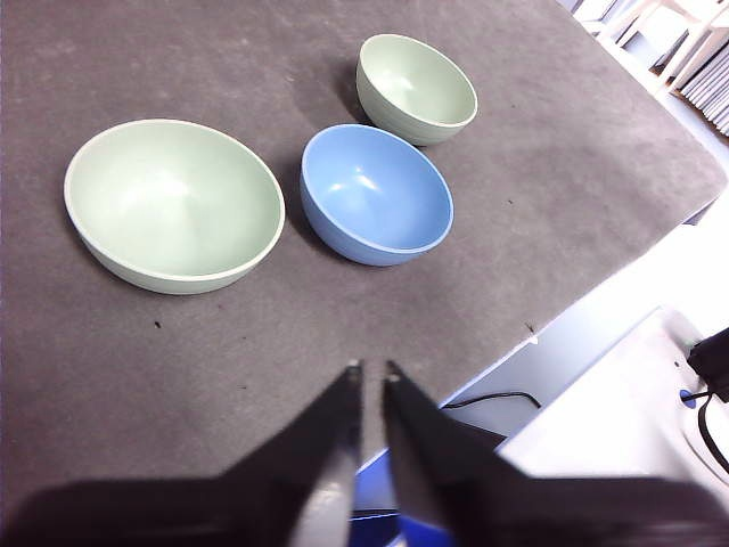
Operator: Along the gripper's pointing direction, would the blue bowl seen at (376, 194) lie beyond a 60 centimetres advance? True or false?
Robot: False.
